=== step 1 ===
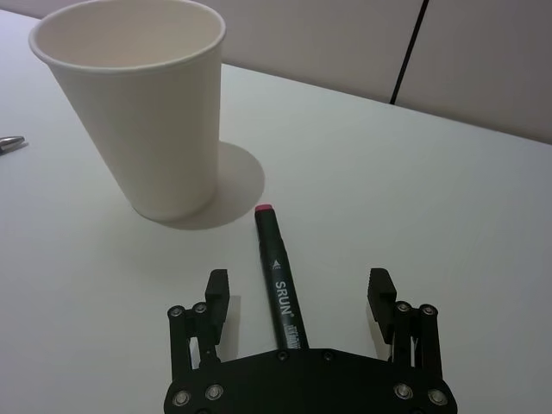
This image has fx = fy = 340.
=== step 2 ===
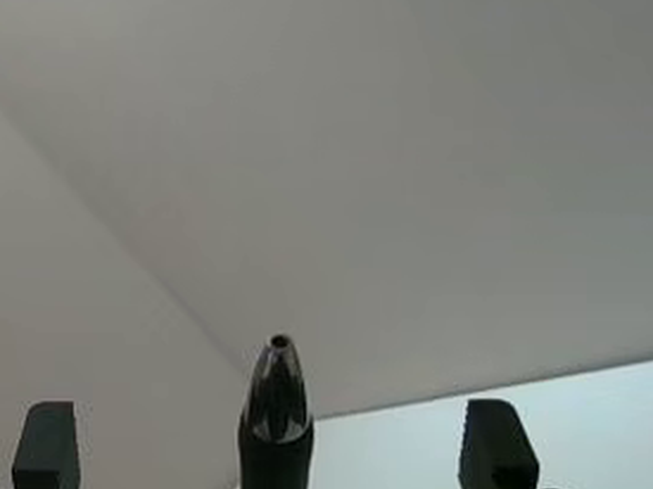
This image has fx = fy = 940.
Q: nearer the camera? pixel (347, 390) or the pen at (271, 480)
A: pen at (271, 480)
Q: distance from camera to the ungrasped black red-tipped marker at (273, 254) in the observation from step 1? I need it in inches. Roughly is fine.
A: 8
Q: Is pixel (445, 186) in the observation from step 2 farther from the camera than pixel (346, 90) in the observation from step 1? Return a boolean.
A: true
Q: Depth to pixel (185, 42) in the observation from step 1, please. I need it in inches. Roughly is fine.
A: 8
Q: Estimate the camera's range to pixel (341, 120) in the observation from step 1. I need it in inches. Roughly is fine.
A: 13
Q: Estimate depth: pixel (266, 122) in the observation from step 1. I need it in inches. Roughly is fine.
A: 12
